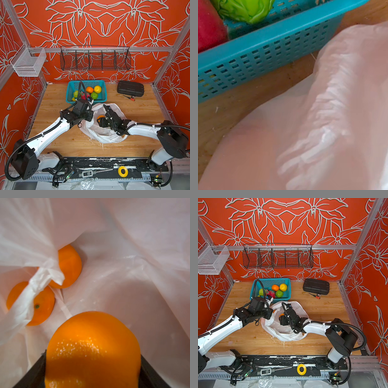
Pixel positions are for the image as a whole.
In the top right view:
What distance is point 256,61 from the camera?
25.8 cm

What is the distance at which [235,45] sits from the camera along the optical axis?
203 mm

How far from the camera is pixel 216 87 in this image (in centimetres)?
27.8

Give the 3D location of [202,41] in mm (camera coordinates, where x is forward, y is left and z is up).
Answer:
(242, 75, 42)

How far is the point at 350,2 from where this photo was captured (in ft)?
0.692

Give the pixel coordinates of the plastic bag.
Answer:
[330, 139]

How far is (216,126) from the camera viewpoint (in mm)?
294

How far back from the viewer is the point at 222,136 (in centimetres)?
28.9

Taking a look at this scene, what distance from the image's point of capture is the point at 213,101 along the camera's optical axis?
0.306 meters

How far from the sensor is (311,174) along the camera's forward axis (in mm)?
110
